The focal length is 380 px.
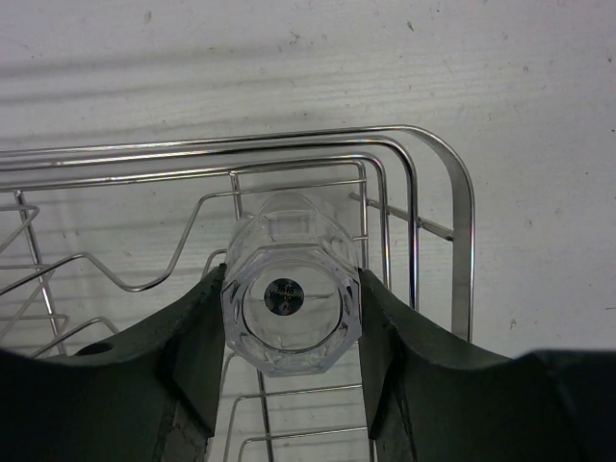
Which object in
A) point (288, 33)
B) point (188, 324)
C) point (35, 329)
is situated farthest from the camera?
point (35, 329)

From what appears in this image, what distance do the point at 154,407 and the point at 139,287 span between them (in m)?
0.169

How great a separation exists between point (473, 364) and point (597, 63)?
0.217m

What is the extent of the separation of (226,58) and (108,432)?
0.184m

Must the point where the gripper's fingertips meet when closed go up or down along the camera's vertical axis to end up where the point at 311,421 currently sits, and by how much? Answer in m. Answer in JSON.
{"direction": "down", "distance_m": 0.103}

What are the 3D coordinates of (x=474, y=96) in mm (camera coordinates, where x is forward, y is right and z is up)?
(202, 87, 74)

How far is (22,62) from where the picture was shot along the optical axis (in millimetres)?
194

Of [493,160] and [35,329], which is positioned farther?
[35,329]

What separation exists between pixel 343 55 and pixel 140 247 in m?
0.158

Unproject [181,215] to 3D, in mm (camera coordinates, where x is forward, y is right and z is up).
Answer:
(217, -77, 11)

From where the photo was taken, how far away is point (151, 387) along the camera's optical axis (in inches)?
2.93

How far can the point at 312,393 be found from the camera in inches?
9.77

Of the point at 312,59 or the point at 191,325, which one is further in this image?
the point at 312,59

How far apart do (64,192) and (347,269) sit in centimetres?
18.0

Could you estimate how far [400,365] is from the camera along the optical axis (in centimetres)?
8.0

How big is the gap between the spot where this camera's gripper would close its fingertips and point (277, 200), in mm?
74

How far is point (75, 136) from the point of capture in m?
0.204

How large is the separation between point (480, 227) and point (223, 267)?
154mm

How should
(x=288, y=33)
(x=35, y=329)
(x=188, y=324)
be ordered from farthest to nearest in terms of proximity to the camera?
(x=35, y=329), (x=288, y=33), (x=188, y=324)

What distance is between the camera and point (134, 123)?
20.3cm

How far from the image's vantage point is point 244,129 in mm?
204

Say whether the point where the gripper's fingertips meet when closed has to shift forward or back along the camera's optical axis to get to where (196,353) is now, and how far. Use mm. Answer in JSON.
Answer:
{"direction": "back", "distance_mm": 46}

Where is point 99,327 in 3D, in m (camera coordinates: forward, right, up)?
(0.234, -0.135, -0.059)

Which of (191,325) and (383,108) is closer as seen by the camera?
(191,325)

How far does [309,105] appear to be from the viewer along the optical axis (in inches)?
7.95

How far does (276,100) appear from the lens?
0.201 meters

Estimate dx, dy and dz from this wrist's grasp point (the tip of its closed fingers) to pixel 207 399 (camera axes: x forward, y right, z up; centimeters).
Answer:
(-3.6, -2.4, -2.6)
